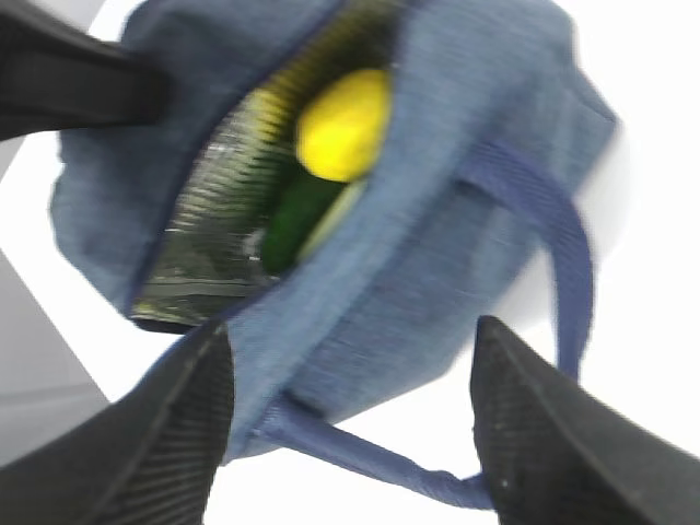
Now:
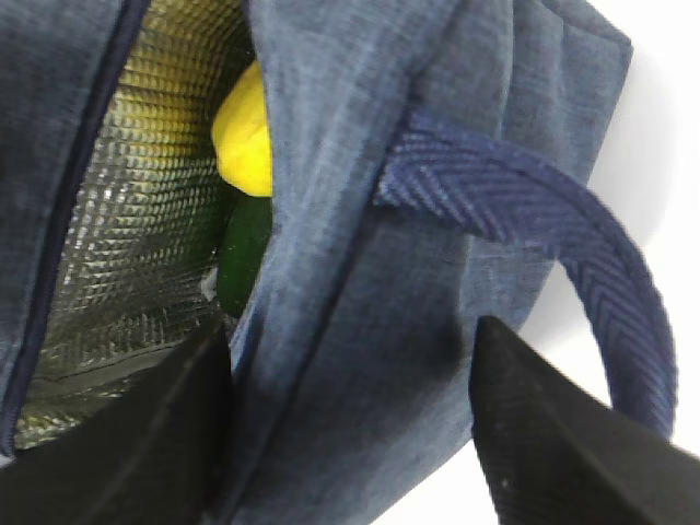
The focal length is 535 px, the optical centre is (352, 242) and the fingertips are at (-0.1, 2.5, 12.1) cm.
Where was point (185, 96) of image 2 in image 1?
[293, 92]
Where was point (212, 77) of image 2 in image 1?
[313, 82]
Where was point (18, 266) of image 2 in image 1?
[158, 183]
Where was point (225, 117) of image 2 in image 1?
[316, 114]
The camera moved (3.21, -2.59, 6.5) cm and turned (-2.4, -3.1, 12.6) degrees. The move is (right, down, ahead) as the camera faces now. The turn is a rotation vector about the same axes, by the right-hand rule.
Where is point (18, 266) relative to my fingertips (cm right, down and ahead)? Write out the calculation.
Match in image 1: (158, 183)
Lens distortion: small
Corrected for the turn = (158, 183) rotated by (2.4, 3.1, -12.6) degrees = (179, 202)
Disparity in x = 179 - 18 = 161 px
Pixels from centre = 179 - 352 = -173 px
Depth = (focal length * move right - pixels from centre * move ahead) / disparity = (535 * 3.21 - (-173) * 6.5) / 161 = (1717.35 - (-1124.5)) / 161 = 2841.85 / 161 = 17.7 cm
Right of the camera = (x - centre x) * depth / focal length = (18 - 352) * 17.7 / 535 = -11.1 cm
Down from the camera = (y - centre y) * depth / focal length = (266 - 242) * 17.7 / 535 = 0.8 cm
Offset = (right, down, depth) - fingertips = (-11.1, 0.8, 17.7) - (-0.1, 2.5, 12.1) = (-11.0, -1.7, 5.6) cm
If I closed now, would that point be between the fingertips? no
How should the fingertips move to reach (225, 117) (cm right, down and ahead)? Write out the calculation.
Match in image 1: (316, 114)
Lens distortion: small
Corrected for the turn = (316, 114) rotated by (2.4, 3.1, -12.6) degrees = (315, 99)
Disparity in x = 315 - 225 = 90 px
Pixels from centre = 315 - 352 = -37 px
Depth = (focal length * move right - pixels from centre * move ahead) / disparity = (535 * 3.21 - (-37) * 6.5) / 90 = (1717.35 - (-240.5)) / 90 = 1957.85 / 90 = 21.8 cm
Right of the camera = (x - centre x) * depth / focal length = (225 - 352) * 21.8 / 535 = -5.2 cm
Down from the camera = (y - centre y) * depth / focal length = (117 - 242) * 21.8 / 535 = -5.1 cm
Offset = (right, down, depth) - fingertips = (-5.2, -5.1, 21.8) - (-0.1, 2.5, 12.1) = (-5.1, -7.6, 9.7) cm
If I closed now, would that point be between the fingertips? no
